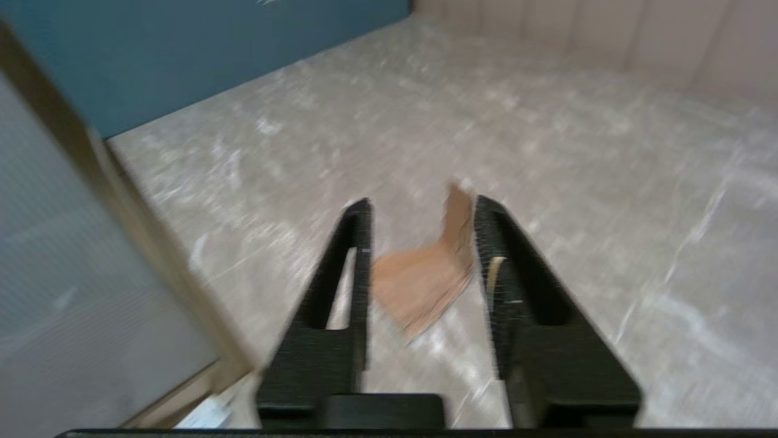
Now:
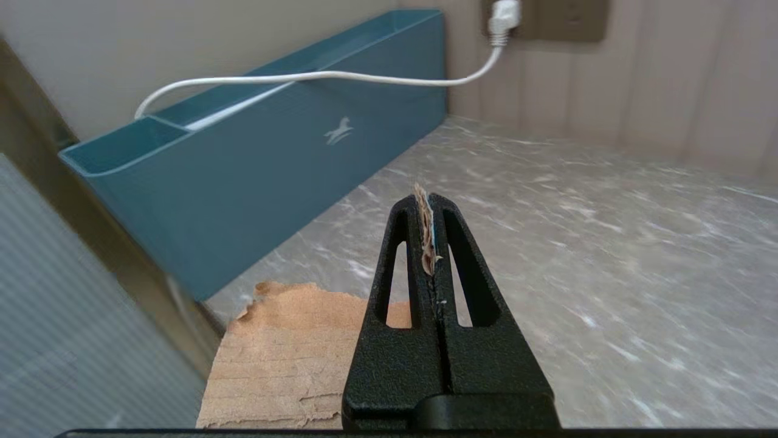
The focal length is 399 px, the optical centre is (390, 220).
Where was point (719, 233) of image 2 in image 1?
[628, 132]
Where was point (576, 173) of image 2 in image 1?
[515, 71]
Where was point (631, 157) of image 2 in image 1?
[577, 64]
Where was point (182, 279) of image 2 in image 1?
[80, 106]
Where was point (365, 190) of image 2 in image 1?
[299, 67]
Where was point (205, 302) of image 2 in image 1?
[109, 139]
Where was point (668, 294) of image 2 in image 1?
[553, 173]
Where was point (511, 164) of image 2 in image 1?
[454, 58]
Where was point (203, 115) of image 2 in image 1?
out of view
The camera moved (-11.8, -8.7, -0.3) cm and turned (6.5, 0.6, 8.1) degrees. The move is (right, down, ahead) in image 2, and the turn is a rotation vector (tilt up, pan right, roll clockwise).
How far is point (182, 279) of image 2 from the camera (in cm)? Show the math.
In image 1: (80, 106)
Lens distortion: small
Without the rotation = (80, 106) rotated by (-6.5, -0.6, -8.1) degrees = (70, 197)
Disparity in x = 70 - 182 = -112 px
Pixels from centre = 70 - 390 = -320 px
Depth = (focal length * move right - pixels from centre * move ahead) / disparity = (399 * (-11.8) - (-320) * (-0.3)) / (-112) = (-4708.2 - 96) / (-112) = -4804.2 / (-112) = 42.9 cm
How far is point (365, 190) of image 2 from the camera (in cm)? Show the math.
In image 1: (299, 67)
Lens distortion: small
Without the rotation = (299, 67) rotated by (-6.5, -0.6, -8.1) degrees = (281, 130)
Disparity in x = 281 - 365 = -84 px
Pixels from centre = 281 - 390 = -109 px
Depth = (focal length * move right - pixels from centre * move ahead) / disparity = (399 * (-11.8) - (-109) * (-0.3)) / (-84) = (-4708.2 - 32.7) / (-84) = -4740.9 / (-84) = 56.4 cm
